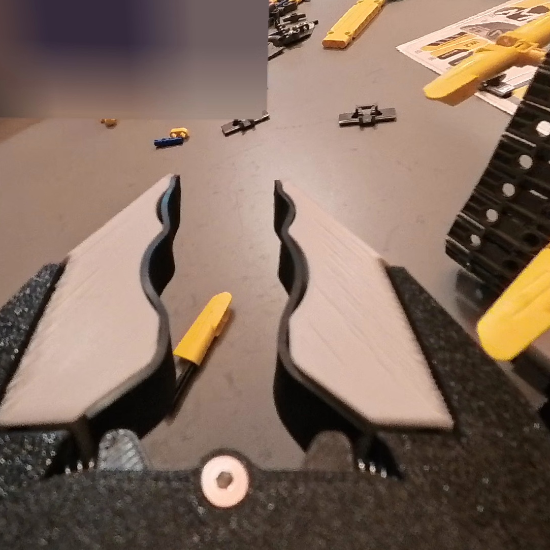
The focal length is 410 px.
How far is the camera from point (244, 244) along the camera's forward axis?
0.239 metres

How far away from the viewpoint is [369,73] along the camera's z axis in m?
0.318

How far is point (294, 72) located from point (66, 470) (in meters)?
0.354

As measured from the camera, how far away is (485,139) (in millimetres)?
252

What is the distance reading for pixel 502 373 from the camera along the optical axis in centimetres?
7.8

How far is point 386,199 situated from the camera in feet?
0.785

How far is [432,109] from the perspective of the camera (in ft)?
0.909

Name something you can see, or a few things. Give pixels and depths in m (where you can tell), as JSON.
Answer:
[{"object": "yellow beam", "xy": [353, 21], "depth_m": 0.358}, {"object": "grey table", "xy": [353, 155], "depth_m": 0.266}, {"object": "black pin", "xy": [183, 378]}, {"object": "printed sheet", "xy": [469, 44]}]

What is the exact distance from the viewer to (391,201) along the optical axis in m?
0.237

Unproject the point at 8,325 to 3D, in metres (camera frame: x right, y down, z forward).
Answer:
(-0.051, 0.009, 0.075)

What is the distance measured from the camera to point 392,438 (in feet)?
0.222

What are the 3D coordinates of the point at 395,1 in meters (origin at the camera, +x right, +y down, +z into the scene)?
(0.117, -0.273, 0.382)
